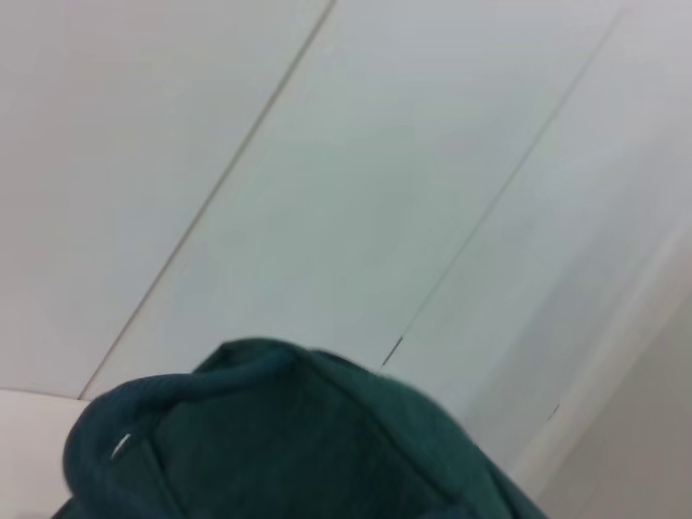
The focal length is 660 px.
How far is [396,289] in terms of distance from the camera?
738 mm

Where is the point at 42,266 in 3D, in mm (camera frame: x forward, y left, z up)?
(439, 196, -3)

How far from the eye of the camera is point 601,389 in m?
1.480

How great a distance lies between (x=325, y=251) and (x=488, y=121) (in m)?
0.235

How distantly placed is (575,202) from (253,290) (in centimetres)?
55.7

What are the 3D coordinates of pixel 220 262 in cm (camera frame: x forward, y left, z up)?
(54.1, 9.8, 0.0)

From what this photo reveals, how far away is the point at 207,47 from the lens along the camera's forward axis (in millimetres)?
439

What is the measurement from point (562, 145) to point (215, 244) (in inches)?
20.04

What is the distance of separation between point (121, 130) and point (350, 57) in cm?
19.8

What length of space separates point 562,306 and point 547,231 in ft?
0.722

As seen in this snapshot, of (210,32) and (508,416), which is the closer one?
(210,32)

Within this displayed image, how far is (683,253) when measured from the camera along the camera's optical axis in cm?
140.9

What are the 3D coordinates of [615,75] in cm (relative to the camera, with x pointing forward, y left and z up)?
(84.4, -35.1, 23.8)

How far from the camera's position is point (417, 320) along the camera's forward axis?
80.3 cm

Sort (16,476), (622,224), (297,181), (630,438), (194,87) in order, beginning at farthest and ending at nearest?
1. (630,438)
2. (622,224)
3. (297,181)
4. (194,87)
5. (16,476)

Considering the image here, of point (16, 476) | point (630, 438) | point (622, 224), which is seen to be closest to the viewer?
point (16, 476)

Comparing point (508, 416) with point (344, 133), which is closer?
point (344, 133)

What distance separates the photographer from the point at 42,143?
399 millimetres

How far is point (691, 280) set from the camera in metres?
1.519

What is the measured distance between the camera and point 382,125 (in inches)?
23.39

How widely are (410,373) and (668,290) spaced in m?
0.881

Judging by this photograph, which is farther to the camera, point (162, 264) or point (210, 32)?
point (162, 264)

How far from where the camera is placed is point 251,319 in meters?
0.600
